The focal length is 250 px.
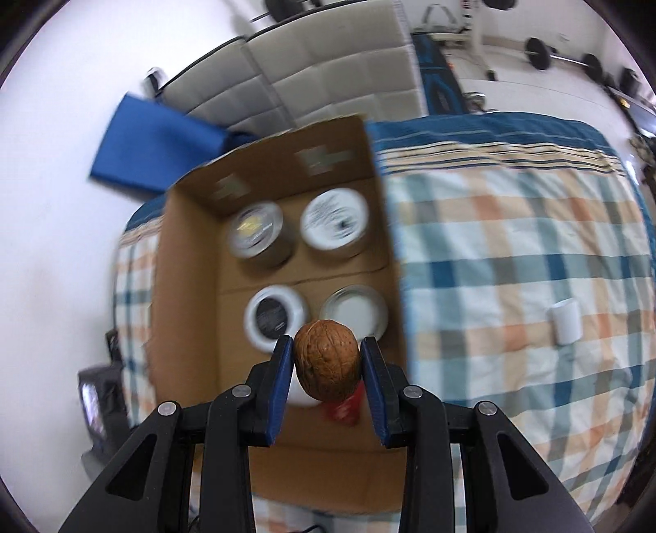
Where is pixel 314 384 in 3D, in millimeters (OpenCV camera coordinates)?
(-5, 51, 114)

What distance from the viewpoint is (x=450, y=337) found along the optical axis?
0.229 m

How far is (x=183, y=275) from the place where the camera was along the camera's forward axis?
283 millimetres

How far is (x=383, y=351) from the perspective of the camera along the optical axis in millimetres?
248

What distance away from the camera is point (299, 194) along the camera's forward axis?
325 mm

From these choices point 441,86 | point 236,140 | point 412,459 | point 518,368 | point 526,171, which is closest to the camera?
point 412,459

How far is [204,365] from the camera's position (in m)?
0.292

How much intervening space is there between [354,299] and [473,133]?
0.266m

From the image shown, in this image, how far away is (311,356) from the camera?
11.4 centimetres

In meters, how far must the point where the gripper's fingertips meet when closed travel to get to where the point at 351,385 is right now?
0.025

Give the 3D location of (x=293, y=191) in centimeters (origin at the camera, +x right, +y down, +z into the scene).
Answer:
(-4.1, -11.5, 32.1)

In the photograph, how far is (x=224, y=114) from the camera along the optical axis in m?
0.702

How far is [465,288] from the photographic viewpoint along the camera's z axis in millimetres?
234

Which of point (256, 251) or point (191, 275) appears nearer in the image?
point (256, 251)

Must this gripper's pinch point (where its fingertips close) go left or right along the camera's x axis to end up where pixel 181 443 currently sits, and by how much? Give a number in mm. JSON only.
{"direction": "left", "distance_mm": 43}

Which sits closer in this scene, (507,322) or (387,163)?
(507,322)

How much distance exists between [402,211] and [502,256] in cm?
12.7

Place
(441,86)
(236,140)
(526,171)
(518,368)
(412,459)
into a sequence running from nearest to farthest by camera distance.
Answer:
(412,459), (518,368), (526,171), (236,140), (441,86)

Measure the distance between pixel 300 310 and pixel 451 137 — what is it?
0.286m

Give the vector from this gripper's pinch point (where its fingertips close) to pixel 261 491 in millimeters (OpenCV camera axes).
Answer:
(-56, 150, 28)

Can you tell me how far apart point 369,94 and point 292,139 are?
1.685ft

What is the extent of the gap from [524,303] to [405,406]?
0.760ft

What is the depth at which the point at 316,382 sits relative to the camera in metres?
0.113

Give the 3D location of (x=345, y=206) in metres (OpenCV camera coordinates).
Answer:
(0.022, -0.073, 0.252)

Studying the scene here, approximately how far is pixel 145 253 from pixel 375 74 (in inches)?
27.55

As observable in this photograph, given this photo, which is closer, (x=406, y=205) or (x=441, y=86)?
(x=406, y=205)

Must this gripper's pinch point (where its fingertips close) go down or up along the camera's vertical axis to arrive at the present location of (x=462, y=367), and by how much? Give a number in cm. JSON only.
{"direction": "down", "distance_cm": 5.4}
